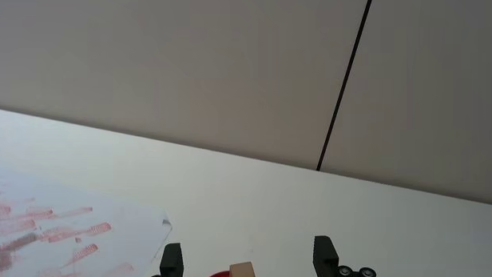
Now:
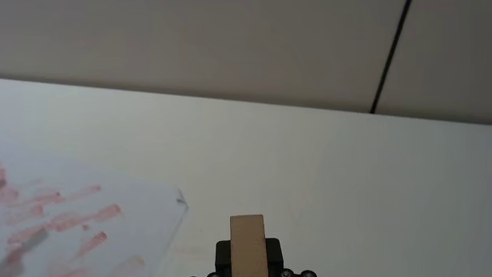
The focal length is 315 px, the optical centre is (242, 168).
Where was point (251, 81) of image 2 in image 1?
[224, 137]
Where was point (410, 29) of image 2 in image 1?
[343, 109]
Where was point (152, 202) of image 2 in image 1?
[140, 222]
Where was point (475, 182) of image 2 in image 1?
[393, 222]
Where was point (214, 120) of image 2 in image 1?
[192, 164]
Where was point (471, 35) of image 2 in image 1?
[383, 118]
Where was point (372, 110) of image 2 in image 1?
[318, 168]
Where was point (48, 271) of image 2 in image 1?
[40, 275]
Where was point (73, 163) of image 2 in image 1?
[65, 188]
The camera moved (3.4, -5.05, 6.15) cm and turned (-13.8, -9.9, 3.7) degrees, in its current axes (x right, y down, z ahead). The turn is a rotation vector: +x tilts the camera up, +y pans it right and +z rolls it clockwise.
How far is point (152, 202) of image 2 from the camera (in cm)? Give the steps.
Match in image 1: (140, 222)
Lens distortion: small
Without the rotation = (140, 222) rotated by (13.8, 9.9, -3.7) degrees = (200, 149)
Shift in y = 149 - 202 = -53 px
Pixels from centre = 149 - 168 = -19 px
Depth = (focal length * move down - pixels from centre * move ahead) / shift = (315 * (-5.05) - (-19) * 6.15) / (-53) = (-1590.75 - (-116.85)) / (-53) = -1473.9 / (-53) = 27.8 cm
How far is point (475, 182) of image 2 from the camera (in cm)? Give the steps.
Match in image 1: (393, 222)
Lens distortion: small
Without the rotation = (393, 222) rotated by (13.8, 9.9, -3.7) degrees = (466, 134)
Shift in y = 134 - 182 = -48 px
Pixels from centre = 134 - 168 = -34 px
Depth = (focal length * move down - pixels from centre * move ahead) / shift = (315 * (-5.05) - (-34) * 6.15) / (-48) = (-1590.75 - (-209.1)) / (-48) = -1381.65 / (-48) = 28.8 cm
